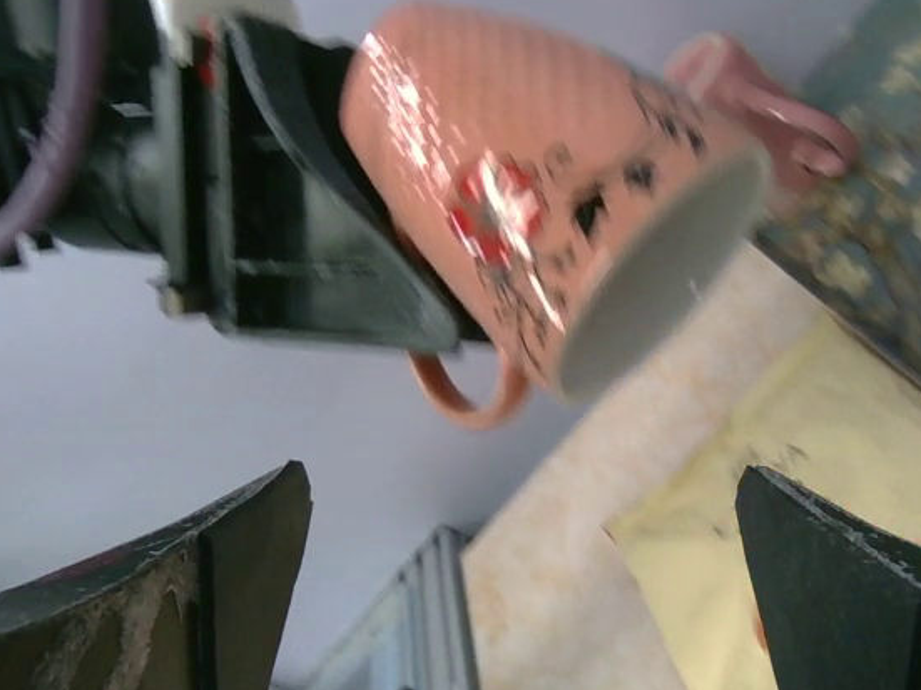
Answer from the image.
fingertip-to-mug at column 570, row 184 distance (cm): 6.2
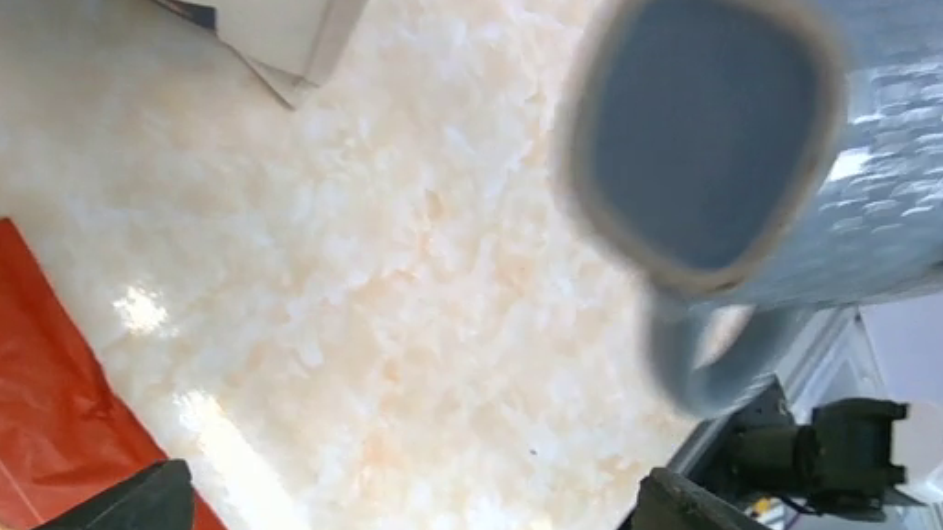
fingertip-to-mug at column 837, row 92 distance (cm): 9.3
